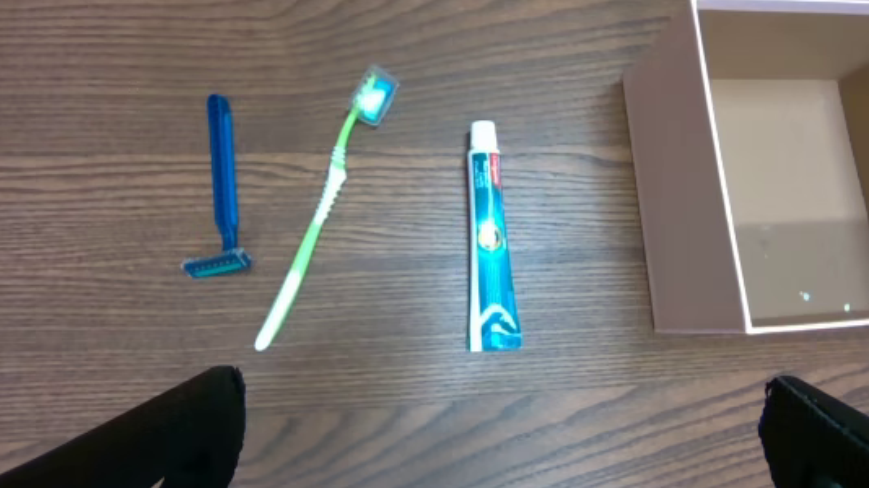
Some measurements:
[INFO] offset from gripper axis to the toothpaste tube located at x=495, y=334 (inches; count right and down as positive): [-0.2, 5.5]
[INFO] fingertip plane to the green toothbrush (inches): 10.5
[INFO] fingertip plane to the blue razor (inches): 7.5
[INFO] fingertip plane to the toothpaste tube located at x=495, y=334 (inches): 7.2
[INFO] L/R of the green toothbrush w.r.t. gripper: left
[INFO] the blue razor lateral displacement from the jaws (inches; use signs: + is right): -6.3
